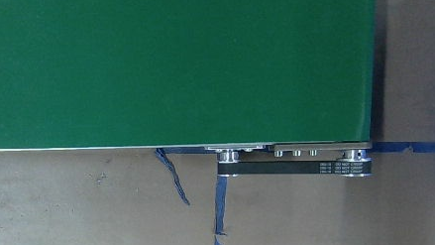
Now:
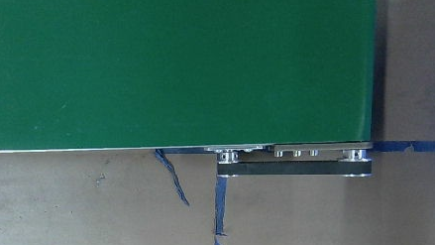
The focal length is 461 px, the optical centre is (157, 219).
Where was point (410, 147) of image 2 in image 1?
[409, 148]
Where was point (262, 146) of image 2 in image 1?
[262, 145]
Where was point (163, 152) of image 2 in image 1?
[163, 151]
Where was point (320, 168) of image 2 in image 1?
[320, 167]
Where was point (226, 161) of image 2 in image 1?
[226, 160]
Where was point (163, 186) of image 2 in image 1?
[163, 186]
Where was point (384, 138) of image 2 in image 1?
[384, 139]
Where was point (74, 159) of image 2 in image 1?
[76, 158]
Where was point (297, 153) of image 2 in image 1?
[297, 153]
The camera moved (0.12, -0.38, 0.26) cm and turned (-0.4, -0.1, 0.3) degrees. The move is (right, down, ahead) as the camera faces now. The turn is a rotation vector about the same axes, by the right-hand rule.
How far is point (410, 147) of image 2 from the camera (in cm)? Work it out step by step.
In image 1: (409, 148)
Lens distortion: small
With the camera's turn undone = (409, 148) rotated by (0.4, 0.1, -0.3) degrees = (410, 143)
Disparity in y = 143 − 147 = -4 px, too small to triangulate
Estimated depth ≈ 43.8 cm
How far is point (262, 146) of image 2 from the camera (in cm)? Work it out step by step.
In image 1: (262, 145)
Lens distortion: small
With the camera's turn undone = (262, 145) rotated by (0.4, 0.1, -0.3) degrees = (263, 141)
Disparity in y = 141 − 146 = -5 px, too small to triangulate
Estimated depth ≈ 37.3 cm
